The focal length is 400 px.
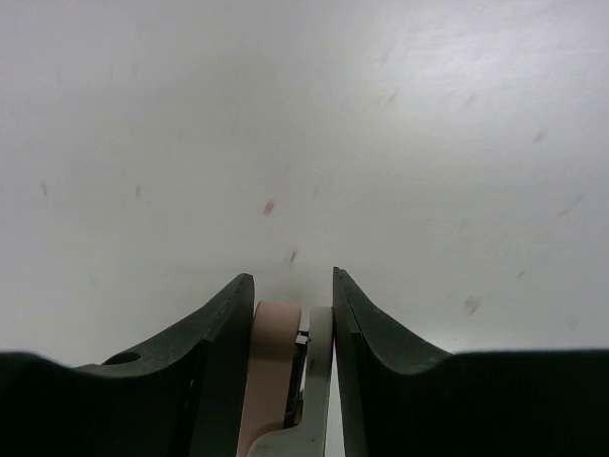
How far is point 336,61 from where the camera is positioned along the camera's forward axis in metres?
0.187

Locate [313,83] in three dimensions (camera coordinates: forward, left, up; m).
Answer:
(0.189, -0.004, 0.069)

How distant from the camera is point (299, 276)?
7.86 inches

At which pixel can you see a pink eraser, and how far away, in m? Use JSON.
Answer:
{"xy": [273, 352], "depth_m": 0.133}

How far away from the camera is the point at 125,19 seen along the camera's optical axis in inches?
7.81

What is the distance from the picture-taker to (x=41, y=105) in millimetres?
210

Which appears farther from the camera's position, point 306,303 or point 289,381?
point 306,303

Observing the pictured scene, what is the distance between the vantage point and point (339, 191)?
0.193 metres

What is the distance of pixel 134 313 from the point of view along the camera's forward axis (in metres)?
0.215

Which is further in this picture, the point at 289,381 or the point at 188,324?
the point at 289,381

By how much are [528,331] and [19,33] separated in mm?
296

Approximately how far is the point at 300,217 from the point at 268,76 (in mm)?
70

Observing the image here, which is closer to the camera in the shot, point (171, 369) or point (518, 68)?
point (171, 369)

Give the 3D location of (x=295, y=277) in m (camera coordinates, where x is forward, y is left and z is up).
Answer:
(0.200, 0.004, -0.024)

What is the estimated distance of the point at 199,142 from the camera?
0.655 ft

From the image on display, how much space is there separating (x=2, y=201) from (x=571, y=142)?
0.952 ft

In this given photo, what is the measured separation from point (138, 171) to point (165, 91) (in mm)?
43

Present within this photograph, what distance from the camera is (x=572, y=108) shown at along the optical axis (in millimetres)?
175
